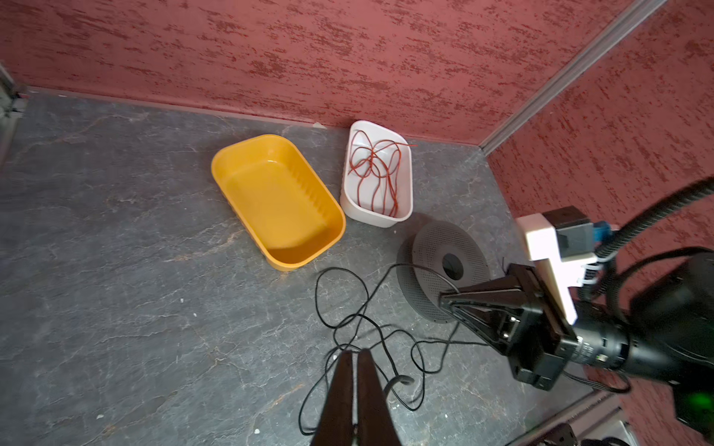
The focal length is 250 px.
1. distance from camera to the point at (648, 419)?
Approx. 23.0 inches
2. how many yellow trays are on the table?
There is one yellow tray.
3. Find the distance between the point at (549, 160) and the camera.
Approx. 29.7 inches
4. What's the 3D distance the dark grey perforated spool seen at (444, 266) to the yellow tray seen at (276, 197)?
Approx. 15.3 inches
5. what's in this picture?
A black robot gripper is at a dark cable on a grey marbled surface, with a yellow tray, a white container holding red cord, and a grey spool nearby, against reddish walls.
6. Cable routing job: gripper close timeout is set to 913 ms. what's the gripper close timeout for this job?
The gripper close timeout is 913 ms.
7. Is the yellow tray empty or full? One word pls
Empty
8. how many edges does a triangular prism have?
A triangular prism has nine edges.
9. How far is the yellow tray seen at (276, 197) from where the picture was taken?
Approx. 20.3 inches
